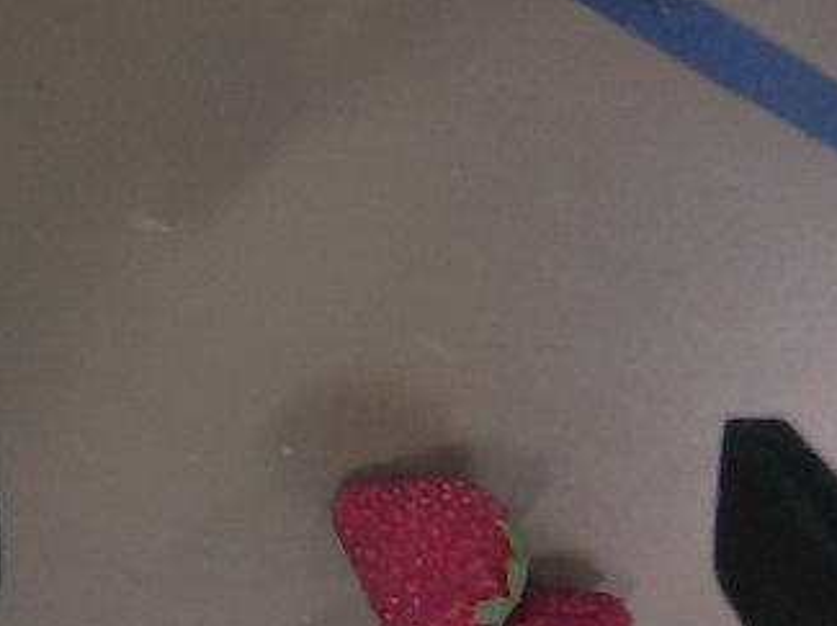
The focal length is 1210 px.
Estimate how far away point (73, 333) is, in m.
0.21
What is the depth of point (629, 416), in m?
0.23
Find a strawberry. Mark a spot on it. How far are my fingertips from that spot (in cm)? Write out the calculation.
Where the fingertips would meet: pixel (352, 450), depth ≈ 15.9 cm
Strawberry: pixel (436, 550), depth ≈ 21.6 cm
Forward = object depth − fingertip depth = 21.6 − 15.9 = 5.7 cm
Right of the fingertips ≈ 1.9 cm
Down from the fingertips ≈ 3.2 cm
Straight-line distance = √(forward² + right² + down²) = √(5.7² + 1.9² + 3.2²) = 6.8 cm
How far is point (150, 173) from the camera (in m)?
0.20
